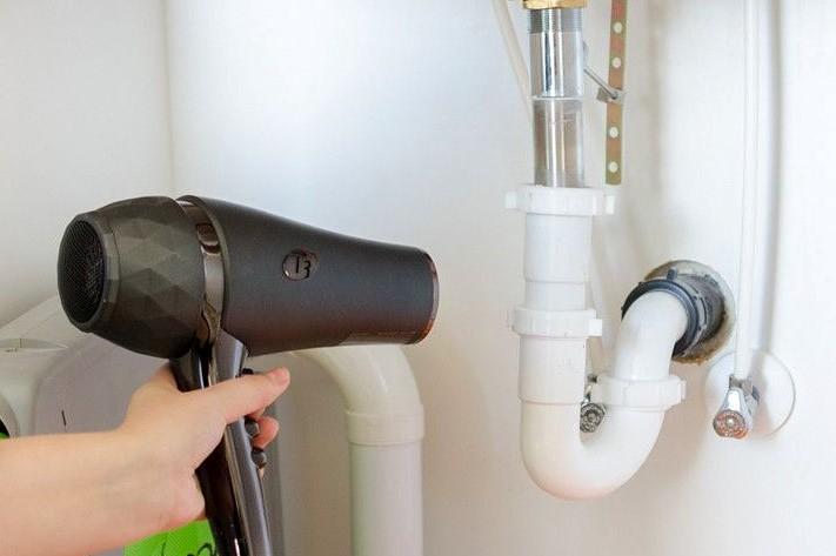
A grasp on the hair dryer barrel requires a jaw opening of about 86 mm.
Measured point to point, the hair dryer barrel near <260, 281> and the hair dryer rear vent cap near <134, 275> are 85 mm apart.
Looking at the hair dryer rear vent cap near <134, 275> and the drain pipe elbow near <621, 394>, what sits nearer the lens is the hair dryer rear vent cap.
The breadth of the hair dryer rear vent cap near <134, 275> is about 86 mm.
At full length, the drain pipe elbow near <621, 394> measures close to 173 mm.
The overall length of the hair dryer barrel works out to 225 mm.
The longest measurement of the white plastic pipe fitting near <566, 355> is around 203 mm.
